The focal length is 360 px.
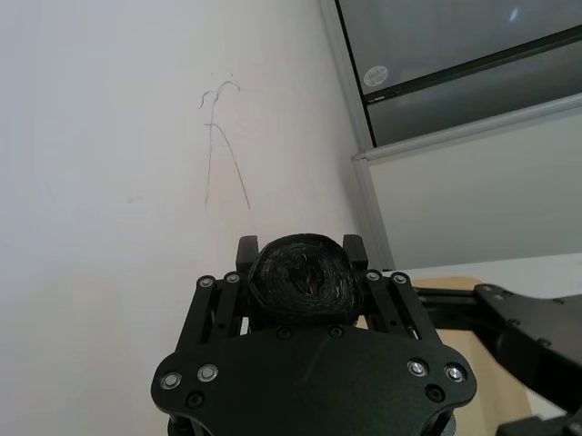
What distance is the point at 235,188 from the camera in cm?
46.3

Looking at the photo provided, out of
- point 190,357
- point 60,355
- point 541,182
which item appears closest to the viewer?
point 190,357

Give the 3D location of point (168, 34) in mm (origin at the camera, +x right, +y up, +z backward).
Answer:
(-133, 191, -382)

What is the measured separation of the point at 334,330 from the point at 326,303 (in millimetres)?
14

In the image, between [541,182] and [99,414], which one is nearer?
[99,414]

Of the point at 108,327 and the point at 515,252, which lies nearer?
the point at 108,327

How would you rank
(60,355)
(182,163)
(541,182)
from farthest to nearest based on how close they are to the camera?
1. (541,182)
2. (182,163)
3. (60,355)

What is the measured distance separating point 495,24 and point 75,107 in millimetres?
1309

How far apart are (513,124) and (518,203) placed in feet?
0.714

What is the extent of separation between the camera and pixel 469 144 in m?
0.979

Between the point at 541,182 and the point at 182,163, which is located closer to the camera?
the point at 182,163

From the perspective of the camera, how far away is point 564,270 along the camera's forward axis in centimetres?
76.8

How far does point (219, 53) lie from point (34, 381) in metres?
0.421

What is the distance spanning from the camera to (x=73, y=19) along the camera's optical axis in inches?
10.78

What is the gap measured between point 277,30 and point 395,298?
688 millimetres

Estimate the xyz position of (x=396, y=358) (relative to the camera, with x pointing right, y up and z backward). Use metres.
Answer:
(0.036, -0.051, -0.124)

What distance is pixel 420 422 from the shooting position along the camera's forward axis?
10.3 centimetres

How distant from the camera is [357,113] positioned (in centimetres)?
126.8

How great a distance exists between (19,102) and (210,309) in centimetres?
19.1

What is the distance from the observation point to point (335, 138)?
3.320 feet

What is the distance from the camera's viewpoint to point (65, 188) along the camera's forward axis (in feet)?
0.793

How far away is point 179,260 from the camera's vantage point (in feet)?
1.106

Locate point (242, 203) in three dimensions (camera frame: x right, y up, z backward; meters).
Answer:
(-0.066, 0.012, -0.471)
